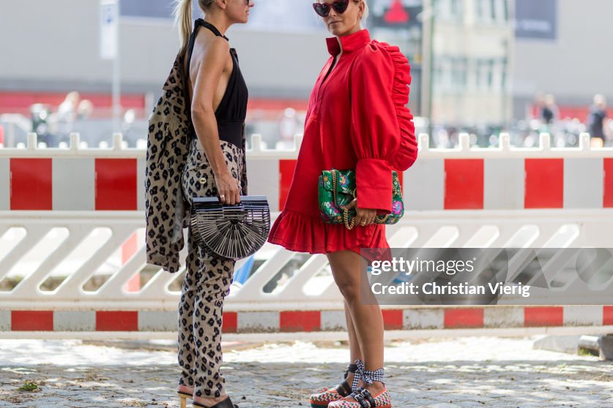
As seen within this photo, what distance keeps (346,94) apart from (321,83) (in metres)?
0.36

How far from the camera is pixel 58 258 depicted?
12248 millimetres

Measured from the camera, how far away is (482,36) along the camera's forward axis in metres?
62.5

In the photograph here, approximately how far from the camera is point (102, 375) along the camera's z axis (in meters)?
11.8

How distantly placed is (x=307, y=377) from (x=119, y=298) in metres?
1.21

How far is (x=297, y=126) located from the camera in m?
59.2

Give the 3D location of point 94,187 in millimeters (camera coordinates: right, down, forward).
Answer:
(-1175, -91, 12224)

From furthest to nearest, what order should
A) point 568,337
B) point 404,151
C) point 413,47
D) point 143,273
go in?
point 413,47
point 143,273
point 568,337
point 404,151

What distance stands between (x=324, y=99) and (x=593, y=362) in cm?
390

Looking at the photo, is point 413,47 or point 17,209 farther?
point 413,47

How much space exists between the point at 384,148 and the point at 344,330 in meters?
3.62

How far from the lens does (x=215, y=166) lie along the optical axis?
9.12m

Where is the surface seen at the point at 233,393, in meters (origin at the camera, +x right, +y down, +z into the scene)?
(-0.36, 0.94, 10.92)

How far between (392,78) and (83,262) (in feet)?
11.4

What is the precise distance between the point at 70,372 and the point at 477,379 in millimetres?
2195

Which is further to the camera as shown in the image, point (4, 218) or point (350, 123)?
point (4, 218)

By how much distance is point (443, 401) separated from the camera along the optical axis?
1054 centimetres

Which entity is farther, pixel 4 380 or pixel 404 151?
pixel 4 380

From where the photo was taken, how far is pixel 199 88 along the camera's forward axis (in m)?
9.06

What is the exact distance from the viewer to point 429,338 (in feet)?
44.0

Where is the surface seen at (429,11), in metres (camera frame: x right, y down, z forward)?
(2.89, -4.53, 51.94)

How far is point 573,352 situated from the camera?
1350cm

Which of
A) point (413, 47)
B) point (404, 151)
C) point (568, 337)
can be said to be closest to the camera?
point (404, 151)
